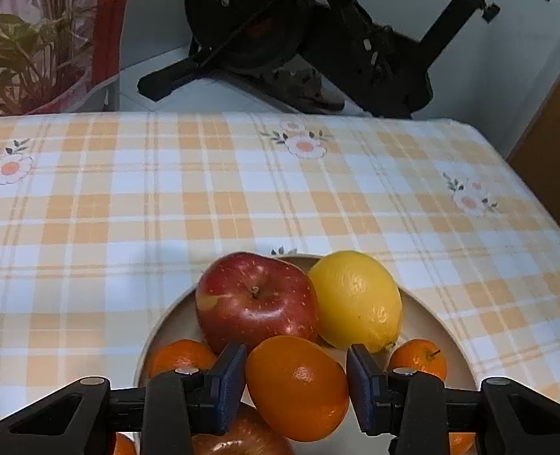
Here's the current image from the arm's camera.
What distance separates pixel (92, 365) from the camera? Around 21.9 cm.
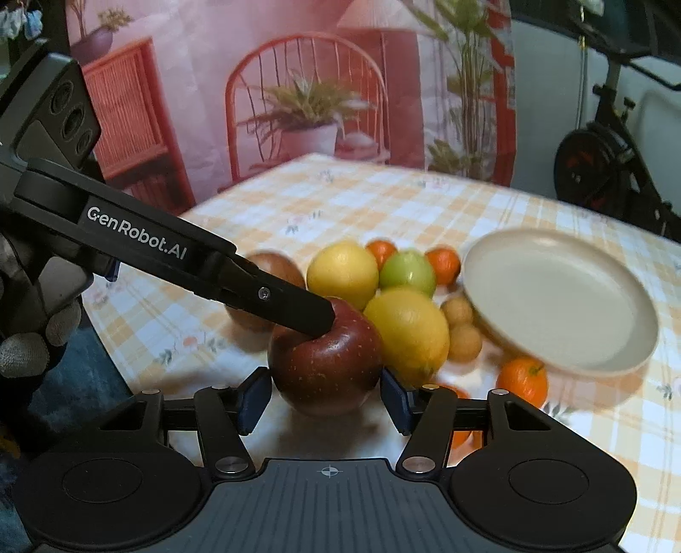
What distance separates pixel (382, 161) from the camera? Around 80.4 cm.
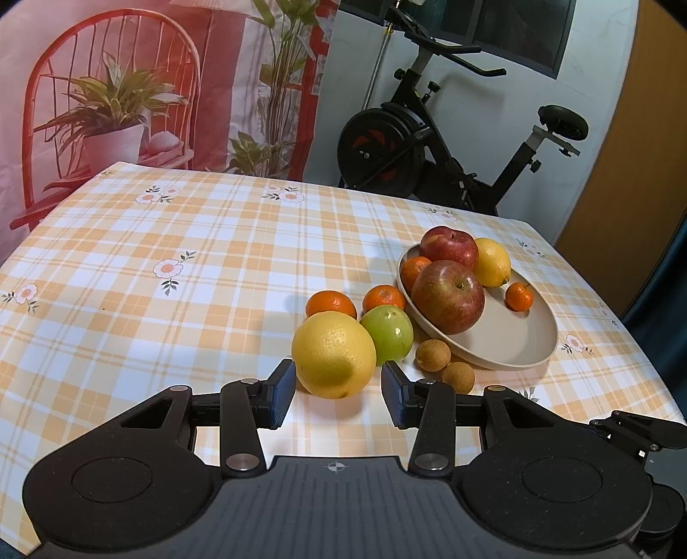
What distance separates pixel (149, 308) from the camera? Around 24.3 cm.
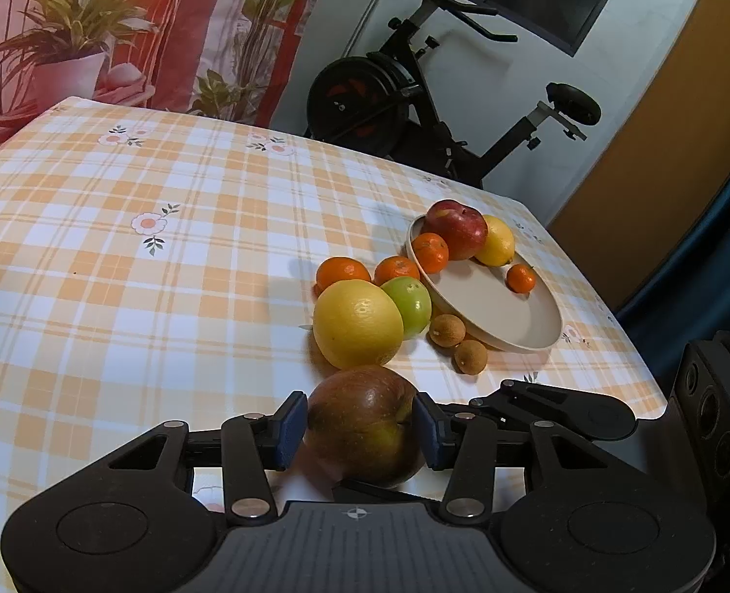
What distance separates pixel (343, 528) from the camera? Around 5.3 cm.
